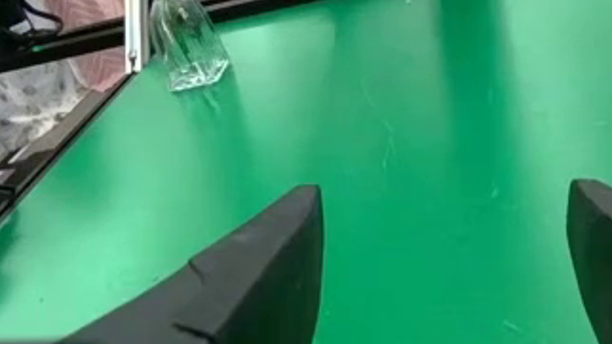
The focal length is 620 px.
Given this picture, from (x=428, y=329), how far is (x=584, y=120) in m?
0.18

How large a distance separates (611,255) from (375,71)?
45.0 cm

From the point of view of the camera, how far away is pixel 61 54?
849 mm

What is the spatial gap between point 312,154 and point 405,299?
165mm

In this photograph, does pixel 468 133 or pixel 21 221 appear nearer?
pixel 468 133

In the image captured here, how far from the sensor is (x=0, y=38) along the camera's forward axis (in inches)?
33.45

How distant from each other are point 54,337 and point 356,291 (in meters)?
0.17

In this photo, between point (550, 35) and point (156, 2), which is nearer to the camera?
point (550, 35)

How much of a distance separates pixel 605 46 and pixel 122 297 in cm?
37.2

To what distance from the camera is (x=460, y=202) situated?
0.34m

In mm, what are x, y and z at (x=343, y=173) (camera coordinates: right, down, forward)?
(26, 1, 406)

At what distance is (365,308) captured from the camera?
30.1cm

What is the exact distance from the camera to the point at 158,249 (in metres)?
0.40

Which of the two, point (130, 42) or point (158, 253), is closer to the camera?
point (158, 253)

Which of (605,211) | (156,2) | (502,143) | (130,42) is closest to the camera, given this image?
(605,211)

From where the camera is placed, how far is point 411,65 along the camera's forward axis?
50.8cm

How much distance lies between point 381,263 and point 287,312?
0.806 feet

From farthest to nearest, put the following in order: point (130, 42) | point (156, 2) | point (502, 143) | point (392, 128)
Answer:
point (130, 42), point (156, 2), point (392, 128), point (502, 143)

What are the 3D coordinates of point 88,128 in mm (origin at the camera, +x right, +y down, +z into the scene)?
(-205, -44, 612)

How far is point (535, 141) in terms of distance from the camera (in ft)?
1.21

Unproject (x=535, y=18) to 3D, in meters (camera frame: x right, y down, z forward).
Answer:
(0.203, -0.136, 0.514)

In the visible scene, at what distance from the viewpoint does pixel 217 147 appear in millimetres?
494

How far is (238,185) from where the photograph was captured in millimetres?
436
